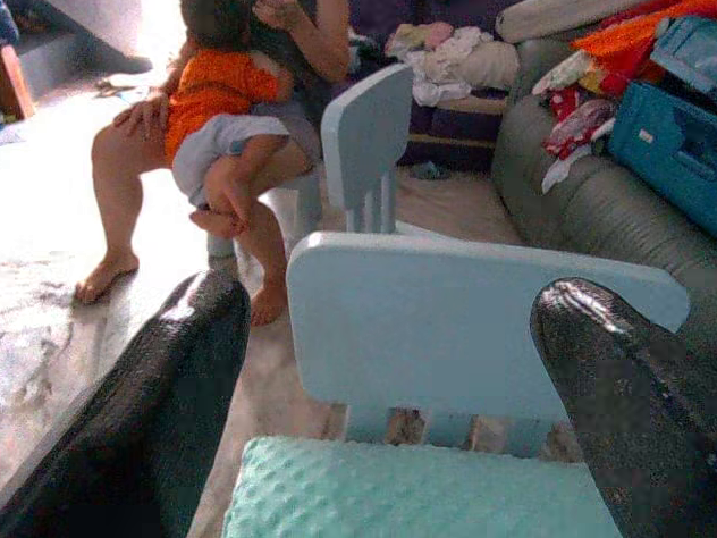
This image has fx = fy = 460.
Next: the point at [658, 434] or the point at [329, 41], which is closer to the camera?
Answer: the point at [658, 434]
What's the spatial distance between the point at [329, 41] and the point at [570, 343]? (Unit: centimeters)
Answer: roughly 124.8 cm
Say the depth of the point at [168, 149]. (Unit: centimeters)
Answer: roughly 105.4 cm
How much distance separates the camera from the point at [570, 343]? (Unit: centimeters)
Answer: roughly 8.9 cm
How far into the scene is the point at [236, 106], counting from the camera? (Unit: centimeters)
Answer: roughly 108.6 cm
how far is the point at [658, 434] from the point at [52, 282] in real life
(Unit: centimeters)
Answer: roughly 148.8 cm
